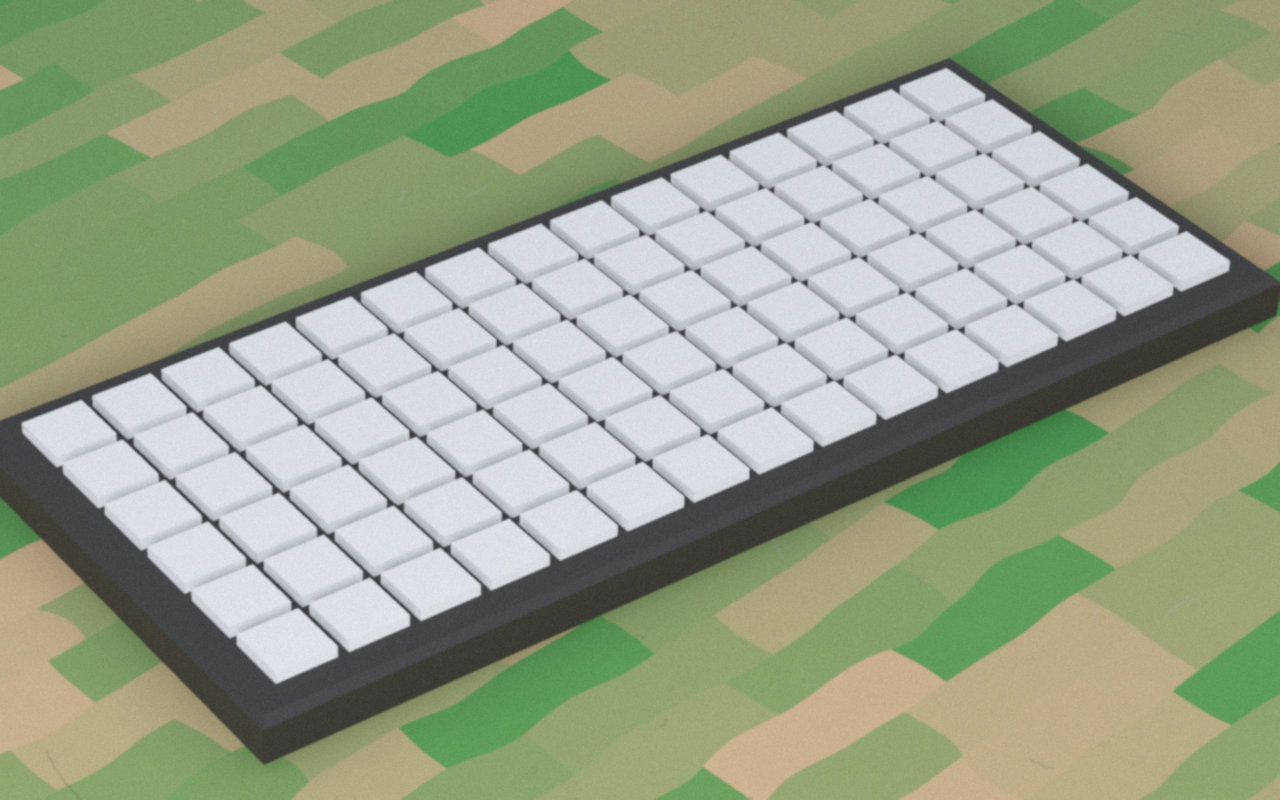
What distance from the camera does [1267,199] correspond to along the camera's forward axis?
109.5cm

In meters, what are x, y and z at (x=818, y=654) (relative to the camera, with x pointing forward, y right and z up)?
(0.939, 0.040, -0.058)

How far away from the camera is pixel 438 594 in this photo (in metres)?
0.926

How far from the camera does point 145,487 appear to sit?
95.9cm

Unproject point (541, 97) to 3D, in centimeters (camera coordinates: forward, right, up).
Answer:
(112.8, -2.7, 8.2)

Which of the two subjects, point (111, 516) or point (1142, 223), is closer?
point (111, 516)

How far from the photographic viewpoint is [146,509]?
94.8 cm

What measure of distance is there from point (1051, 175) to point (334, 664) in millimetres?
265

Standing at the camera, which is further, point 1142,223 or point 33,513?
point 1142,223

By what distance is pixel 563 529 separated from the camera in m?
0.946

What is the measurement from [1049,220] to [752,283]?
82mm

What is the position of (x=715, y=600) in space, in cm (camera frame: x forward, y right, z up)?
(95.4, 1.7, -4.6)

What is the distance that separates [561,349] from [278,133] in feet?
0.474

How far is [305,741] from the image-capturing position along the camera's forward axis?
2.970 ft

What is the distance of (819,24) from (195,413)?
0.854 feet

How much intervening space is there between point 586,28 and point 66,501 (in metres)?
0.266

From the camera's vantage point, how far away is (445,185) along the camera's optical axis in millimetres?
1091

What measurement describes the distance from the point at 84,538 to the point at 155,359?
9.0 cm

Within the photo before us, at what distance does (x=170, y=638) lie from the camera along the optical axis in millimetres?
920

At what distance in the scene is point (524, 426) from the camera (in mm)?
978

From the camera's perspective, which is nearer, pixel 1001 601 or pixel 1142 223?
pixel 1001 601
